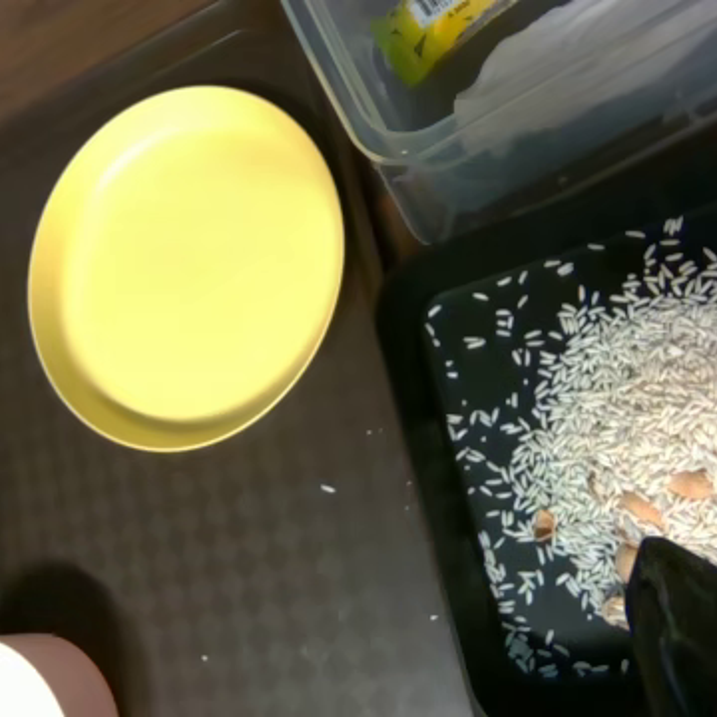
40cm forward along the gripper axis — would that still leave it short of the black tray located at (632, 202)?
no
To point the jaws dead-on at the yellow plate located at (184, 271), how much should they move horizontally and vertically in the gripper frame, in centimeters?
To center the yellow plate located at (184, 271) on the tool axis, the gripper moves 6cm to the left and 3cm down.
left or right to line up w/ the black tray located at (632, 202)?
right
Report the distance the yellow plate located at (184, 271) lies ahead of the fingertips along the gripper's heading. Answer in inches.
About 10in.
